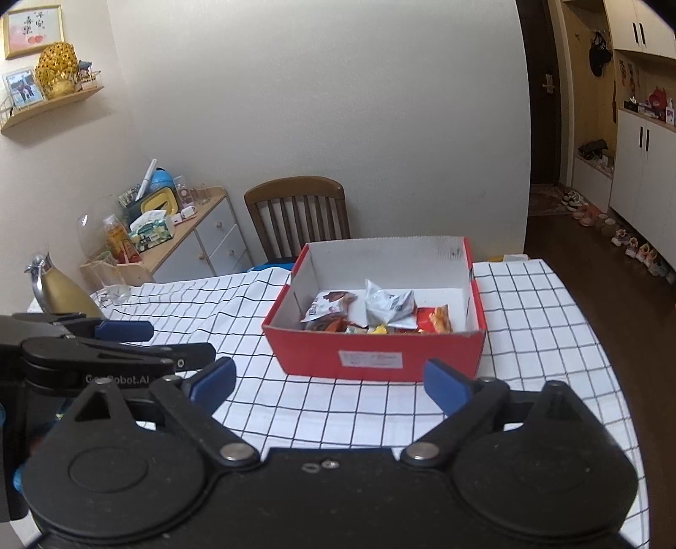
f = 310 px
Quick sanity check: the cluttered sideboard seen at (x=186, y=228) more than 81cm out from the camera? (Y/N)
Y.
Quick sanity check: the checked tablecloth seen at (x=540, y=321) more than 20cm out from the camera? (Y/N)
Y.
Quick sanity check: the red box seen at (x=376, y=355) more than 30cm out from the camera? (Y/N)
Y.
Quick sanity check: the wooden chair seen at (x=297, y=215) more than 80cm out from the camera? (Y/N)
Y.
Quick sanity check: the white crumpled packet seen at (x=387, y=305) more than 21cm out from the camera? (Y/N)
Y.
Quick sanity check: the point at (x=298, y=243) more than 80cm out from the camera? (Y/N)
Y.
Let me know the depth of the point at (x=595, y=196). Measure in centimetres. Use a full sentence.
Relative to the camera, the point at (x=595, y=196) sits at a depth of 184.7cm.
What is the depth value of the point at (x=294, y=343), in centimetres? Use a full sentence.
Along the camera's viewing axis, the point at (x=294, y=343) is 40.3cm out.
